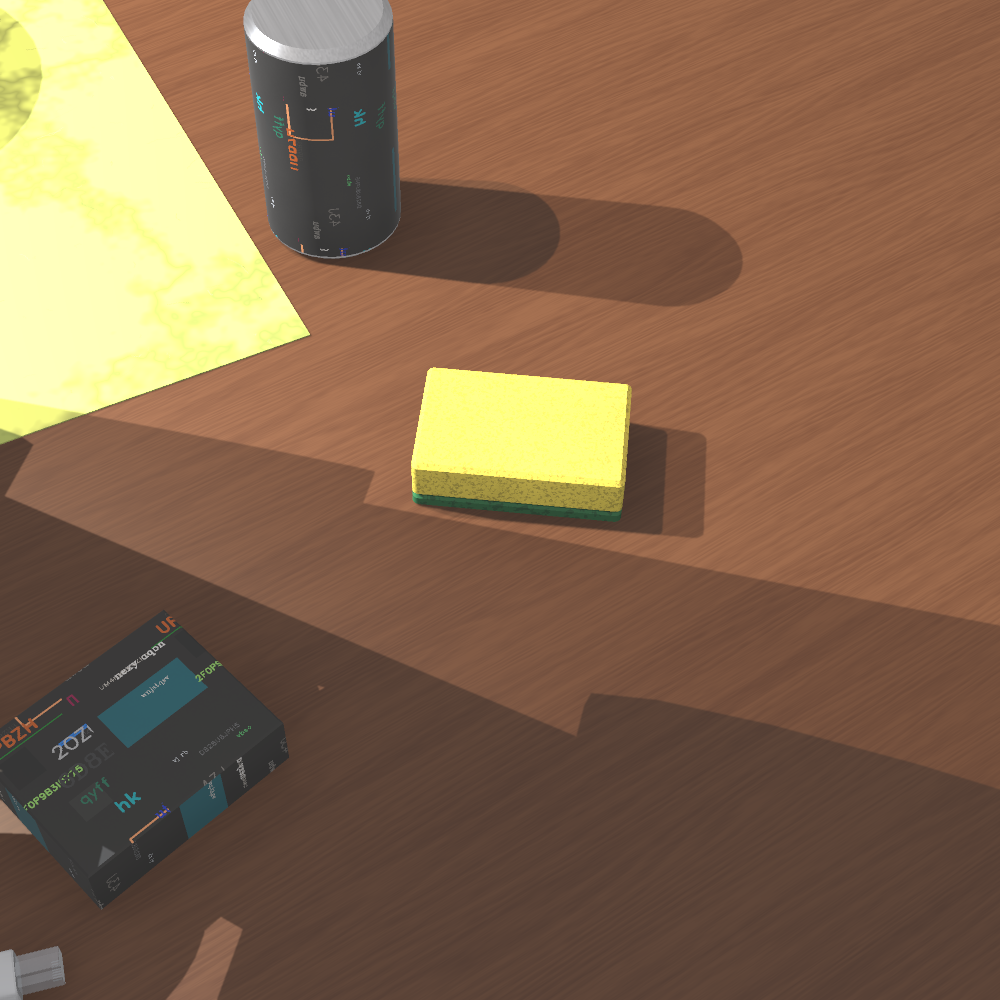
Q1. How far away from the viewer does the sponge seen at (522,444) sit?
A1. 27.2in

Q2. What's the distance from my viewpoint to the box seen at (135,756)?
A2. 23.4in

Q3. Assess if point (448,443) is at a larger distance from the camera than point (99,818). Reply YES or NO.
A3. YES

Q4. camera to the can seen at (326,121) distance pls
A4. 28.6in

Q5. Estimate depth: point (401,35).
A5. 35.8in

Q6. what's the gap in depth from point (589,990) to point (271,108)
A6. 6.3in

